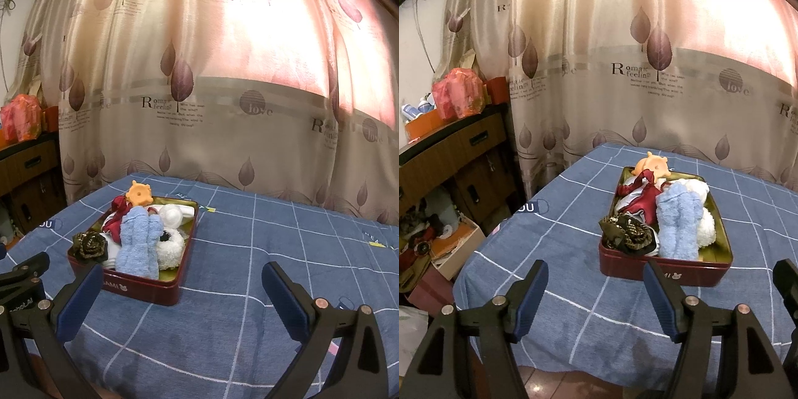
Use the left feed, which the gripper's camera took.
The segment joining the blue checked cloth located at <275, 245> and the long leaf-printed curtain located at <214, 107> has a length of 41.9 cm.
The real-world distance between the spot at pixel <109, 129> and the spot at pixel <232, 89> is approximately 44.9 cm.
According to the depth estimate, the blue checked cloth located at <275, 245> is 36.4 cm from the camera.
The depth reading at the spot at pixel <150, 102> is 56.9 cm.
